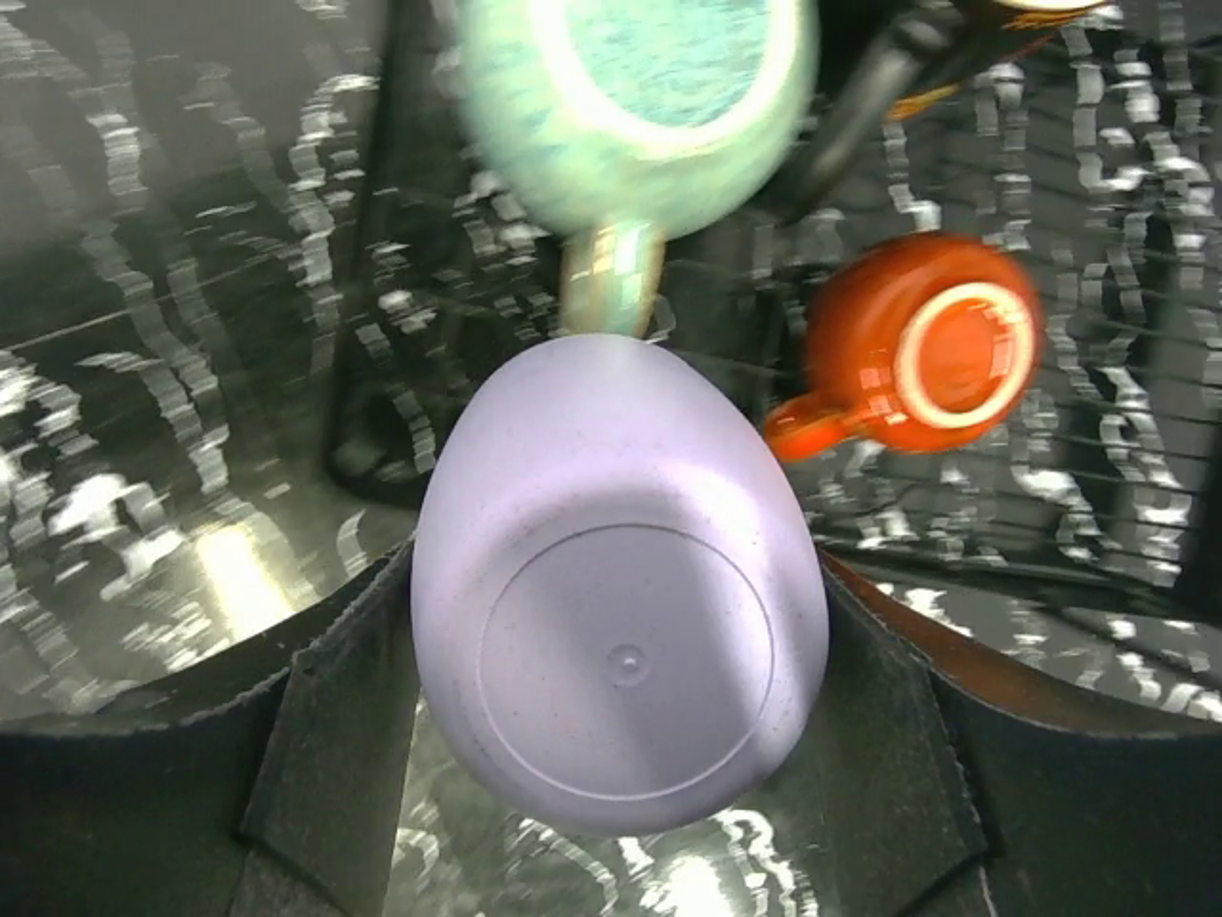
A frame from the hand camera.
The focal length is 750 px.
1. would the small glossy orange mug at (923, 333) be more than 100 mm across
No.
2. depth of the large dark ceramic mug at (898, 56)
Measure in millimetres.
The depth of the large dark ceramic mug at (898, 56) is 202 mm.
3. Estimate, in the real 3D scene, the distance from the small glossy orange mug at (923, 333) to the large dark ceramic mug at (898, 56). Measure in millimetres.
The distance of the small glossy orange mug at (923, 333) from the large dark ceramic mug at (898, 56) is about 89 mm.
